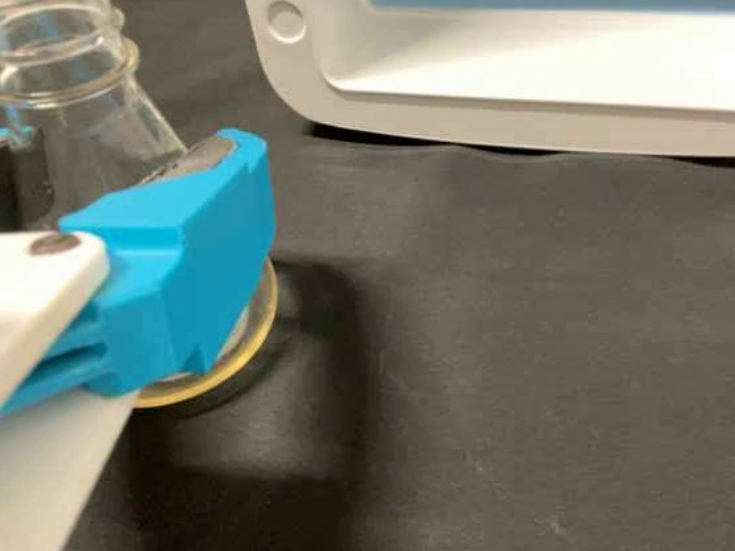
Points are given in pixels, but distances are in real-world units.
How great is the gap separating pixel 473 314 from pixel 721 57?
0.570ft

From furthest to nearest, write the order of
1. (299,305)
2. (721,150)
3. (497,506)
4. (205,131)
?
1. (205,131)
2. (721,150)
3. (299,305)
4. (497,506)

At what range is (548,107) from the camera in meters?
0.258

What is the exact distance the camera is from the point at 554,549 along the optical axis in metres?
0.159

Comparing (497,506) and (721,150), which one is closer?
(497,506)

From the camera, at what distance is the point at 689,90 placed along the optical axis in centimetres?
25.0

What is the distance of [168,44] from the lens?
0.389m

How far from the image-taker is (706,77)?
0.255 metres

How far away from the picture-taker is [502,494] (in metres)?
0.170

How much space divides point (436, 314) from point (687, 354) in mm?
85

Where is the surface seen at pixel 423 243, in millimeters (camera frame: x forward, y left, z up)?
(242, -23, 14)

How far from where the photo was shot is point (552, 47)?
0.931 ft

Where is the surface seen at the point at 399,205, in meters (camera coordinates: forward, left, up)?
(0.259, -0.014, 0.031)

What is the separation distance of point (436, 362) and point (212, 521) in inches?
3.41

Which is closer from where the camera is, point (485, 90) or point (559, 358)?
point (559, 358)

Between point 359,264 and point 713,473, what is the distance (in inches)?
5.45

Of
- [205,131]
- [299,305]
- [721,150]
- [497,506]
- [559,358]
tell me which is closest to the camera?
[497,506]

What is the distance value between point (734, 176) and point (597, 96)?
0.221 feet

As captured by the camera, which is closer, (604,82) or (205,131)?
(604,82)

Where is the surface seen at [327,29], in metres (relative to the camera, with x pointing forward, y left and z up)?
(0.268, 0.018, 0.114)

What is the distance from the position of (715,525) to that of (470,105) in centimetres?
18.8

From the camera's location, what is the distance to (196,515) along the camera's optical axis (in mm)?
174

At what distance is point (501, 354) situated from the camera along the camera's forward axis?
0.202 metres
